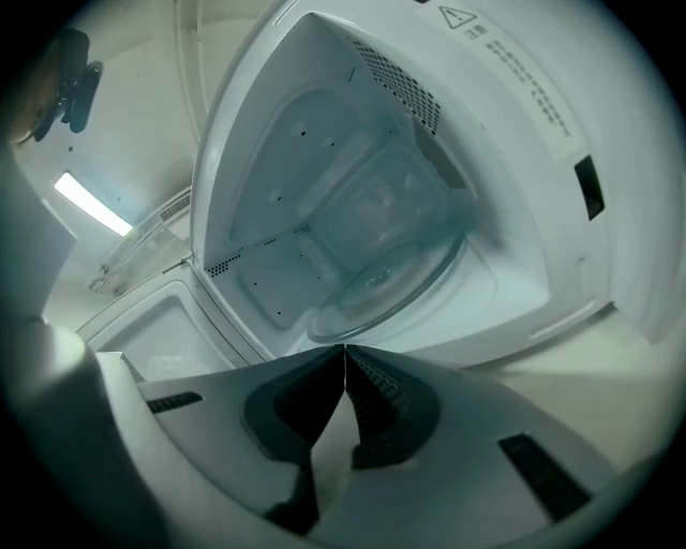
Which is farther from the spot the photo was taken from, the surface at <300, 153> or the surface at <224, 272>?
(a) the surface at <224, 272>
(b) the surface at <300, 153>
a
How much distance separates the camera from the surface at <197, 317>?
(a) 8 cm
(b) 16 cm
b
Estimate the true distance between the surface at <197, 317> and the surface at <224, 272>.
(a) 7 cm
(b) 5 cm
a
